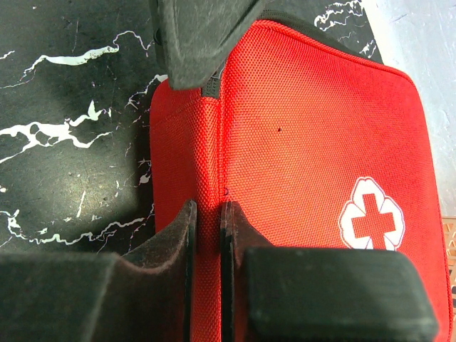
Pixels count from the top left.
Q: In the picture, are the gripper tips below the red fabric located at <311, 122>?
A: yes
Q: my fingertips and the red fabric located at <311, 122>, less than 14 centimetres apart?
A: yes
